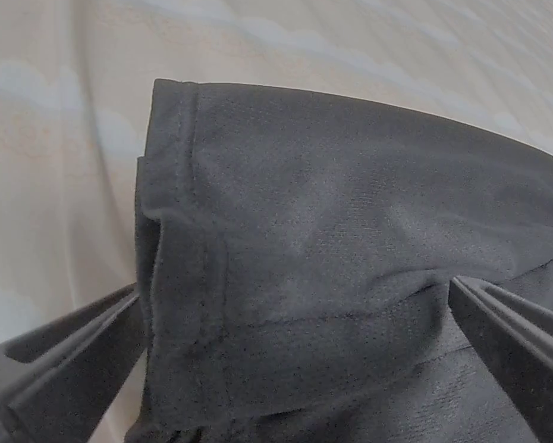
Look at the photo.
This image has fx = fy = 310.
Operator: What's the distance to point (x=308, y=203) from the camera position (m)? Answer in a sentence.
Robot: The depth is 0.121m.
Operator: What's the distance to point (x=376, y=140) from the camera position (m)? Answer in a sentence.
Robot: The depth is 0.139m.
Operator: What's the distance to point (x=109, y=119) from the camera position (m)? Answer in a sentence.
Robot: The depth is 0.096m.
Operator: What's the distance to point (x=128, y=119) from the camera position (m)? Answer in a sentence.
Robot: The depth is 0.099m.
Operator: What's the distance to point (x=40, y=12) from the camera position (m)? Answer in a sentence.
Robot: The depth is 0.091m.
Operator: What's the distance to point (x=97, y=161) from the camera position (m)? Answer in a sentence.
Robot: The depth is 0.091m.
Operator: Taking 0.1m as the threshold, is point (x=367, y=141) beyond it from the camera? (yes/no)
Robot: yes
